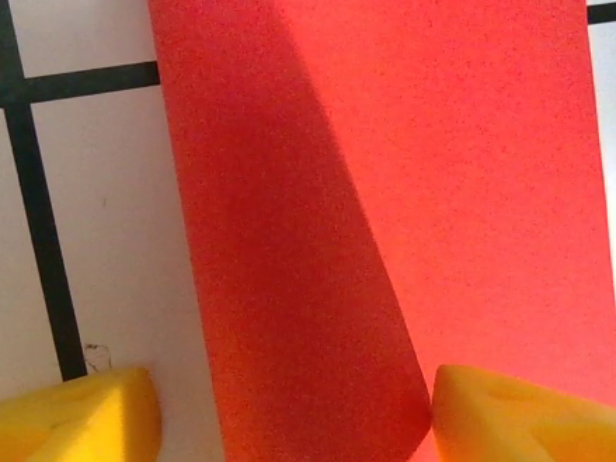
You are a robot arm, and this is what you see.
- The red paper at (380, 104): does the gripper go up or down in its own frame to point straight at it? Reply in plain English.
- In the gripper's frame, pointing straight at the red paper at (380, 104) requires the gripper to move up.
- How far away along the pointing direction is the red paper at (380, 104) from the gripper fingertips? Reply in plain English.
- Projected onto the approach axis, the distance from the fingertips to the red paper at (380, 104) comes to 2.8 cm.
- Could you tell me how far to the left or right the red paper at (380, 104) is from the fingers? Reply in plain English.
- The left-right offset of the red paper at (380, 104) with respect to the end effector is 1.7 cm to the right.
